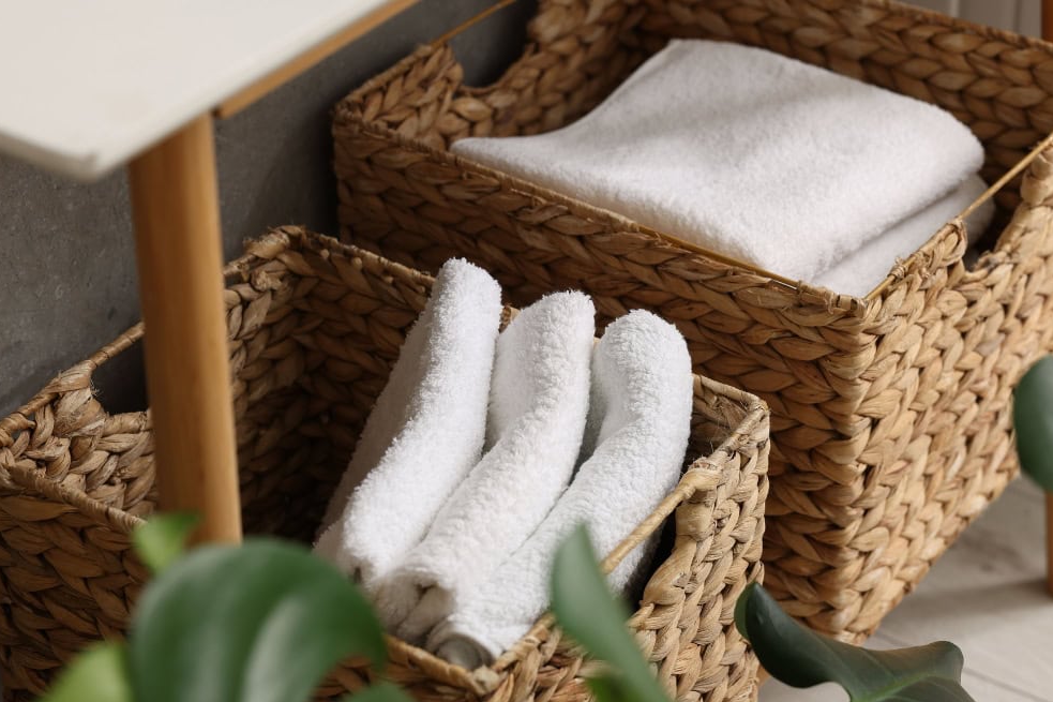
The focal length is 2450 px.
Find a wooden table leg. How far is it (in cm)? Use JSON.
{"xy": [185, 329], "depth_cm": 107.4}
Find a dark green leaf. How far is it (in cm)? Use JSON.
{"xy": [628, 688], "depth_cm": 85.8}
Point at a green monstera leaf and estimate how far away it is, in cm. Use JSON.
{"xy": [236, 663], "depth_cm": 86.8}
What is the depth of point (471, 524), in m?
1.304
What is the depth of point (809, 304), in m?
1.471
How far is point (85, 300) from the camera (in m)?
1.534
